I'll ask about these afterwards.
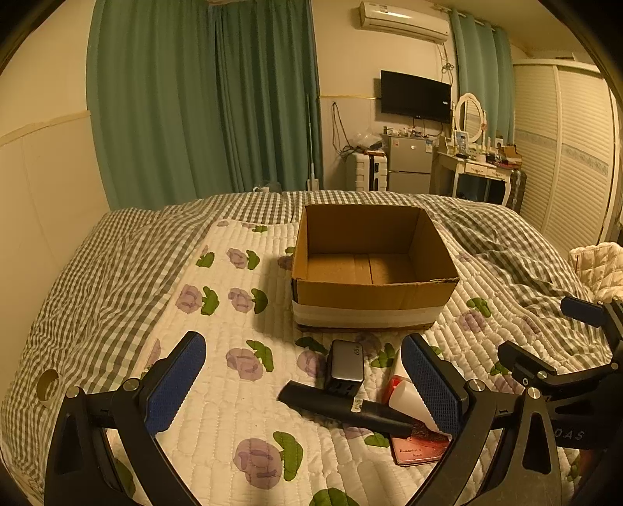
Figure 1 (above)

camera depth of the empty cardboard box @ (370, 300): 276 mm.
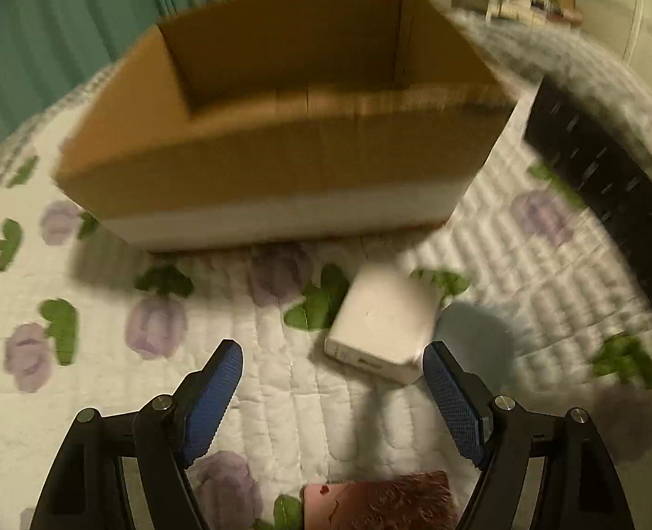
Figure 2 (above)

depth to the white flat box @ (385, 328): 133 mm.
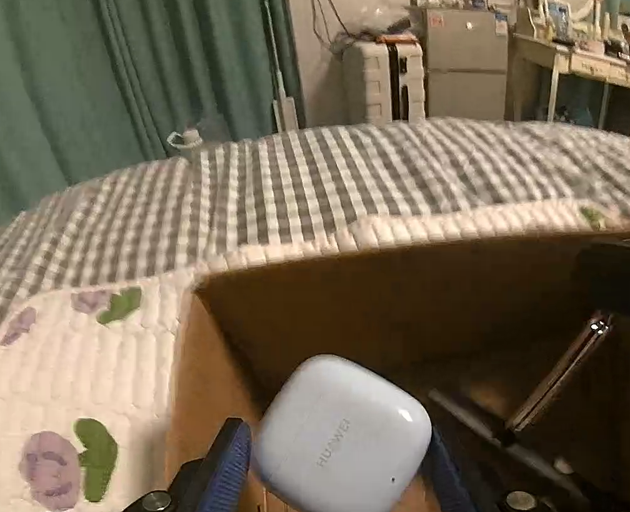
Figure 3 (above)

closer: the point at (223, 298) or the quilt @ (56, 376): The point at (223, 298).
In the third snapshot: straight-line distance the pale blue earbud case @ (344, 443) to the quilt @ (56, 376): 208 mm.
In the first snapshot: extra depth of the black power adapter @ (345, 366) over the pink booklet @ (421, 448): 92 mm.
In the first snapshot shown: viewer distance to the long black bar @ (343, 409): 212 mm.
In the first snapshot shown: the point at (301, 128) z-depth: 1986 mm.
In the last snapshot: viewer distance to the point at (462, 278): 161 mm.
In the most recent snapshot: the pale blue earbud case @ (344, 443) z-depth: 101 mm.
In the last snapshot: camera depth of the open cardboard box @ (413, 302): 171 mm.
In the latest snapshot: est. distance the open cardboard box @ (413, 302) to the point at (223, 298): 84 mm.
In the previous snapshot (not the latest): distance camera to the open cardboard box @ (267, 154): 99 mm.
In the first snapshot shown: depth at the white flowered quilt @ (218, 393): 194 mm.
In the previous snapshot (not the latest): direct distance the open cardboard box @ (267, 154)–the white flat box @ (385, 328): 93 mm.
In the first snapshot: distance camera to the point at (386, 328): 328 mm.
